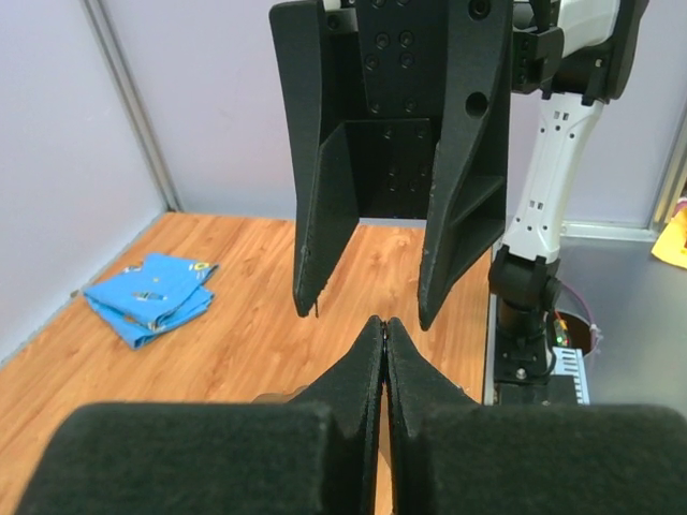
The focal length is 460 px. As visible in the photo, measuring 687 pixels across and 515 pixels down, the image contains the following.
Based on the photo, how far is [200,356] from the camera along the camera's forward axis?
2.313 feet

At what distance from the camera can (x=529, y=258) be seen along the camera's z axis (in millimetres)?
551

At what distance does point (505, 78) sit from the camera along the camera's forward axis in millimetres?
171

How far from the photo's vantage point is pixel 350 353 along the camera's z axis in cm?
11.0

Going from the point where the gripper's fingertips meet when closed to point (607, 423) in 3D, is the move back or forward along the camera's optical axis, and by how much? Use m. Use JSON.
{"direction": "back", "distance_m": 0.117}

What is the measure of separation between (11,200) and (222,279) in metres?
0.338

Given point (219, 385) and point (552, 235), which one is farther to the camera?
point (219, 385)

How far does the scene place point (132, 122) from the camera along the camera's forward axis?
3.239 feet

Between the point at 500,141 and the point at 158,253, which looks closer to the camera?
the point at 500,141

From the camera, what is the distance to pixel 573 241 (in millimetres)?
814

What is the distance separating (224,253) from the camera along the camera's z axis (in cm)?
91.2

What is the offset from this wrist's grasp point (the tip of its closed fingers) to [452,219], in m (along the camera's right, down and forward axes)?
(0.026, -0.034, 0.014)

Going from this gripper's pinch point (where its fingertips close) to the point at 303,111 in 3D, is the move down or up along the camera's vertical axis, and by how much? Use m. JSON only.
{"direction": "up", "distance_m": 0.077}

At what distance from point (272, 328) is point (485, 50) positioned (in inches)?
24.59

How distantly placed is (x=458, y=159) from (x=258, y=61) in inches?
30.94

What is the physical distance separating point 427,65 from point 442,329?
1.805 ft

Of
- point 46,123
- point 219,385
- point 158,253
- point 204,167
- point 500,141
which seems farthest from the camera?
point 204,167

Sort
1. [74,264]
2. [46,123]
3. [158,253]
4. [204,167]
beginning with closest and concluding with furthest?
[46,123]
[74,264]
[158,253]
[204,167]

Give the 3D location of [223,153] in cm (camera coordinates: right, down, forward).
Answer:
(-24.8, -21.6, 99.7)

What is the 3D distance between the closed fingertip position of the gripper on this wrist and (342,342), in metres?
0.551

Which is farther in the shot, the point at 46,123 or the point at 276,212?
the point at 276,212

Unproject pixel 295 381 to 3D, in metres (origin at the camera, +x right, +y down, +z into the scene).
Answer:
(-0.064, 0.171, 0.644)

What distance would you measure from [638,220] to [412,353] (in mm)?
894

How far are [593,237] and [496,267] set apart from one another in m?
0.357

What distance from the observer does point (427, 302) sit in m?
0.157

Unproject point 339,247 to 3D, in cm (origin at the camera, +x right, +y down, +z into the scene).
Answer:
(-0.1, -0.4, 19.9)

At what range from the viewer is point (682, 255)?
73.6cm
